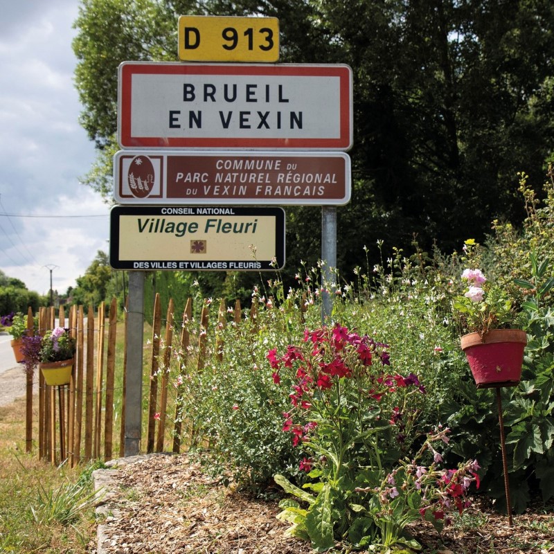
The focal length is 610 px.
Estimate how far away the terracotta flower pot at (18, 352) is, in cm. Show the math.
Edges: (15, 338), (22, 363)
True size ≈ 28.5 cm
Size in the image = √((22 - 15)² + (363 - 338)²) = 26 px
Distance from the camera = focal length · true size / size in the image = 610 · 28.5 / 26 = 668.7 cm
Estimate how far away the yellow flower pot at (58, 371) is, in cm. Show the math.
Edges: (40, 369), (72, 369)
True size ≈ 32.1 cm
Size in the image = 72 - 40 = 32 px
Distance from the camera = focal length · true size / size in the image = 610 · 32.1 / 32 = 611.9 cm
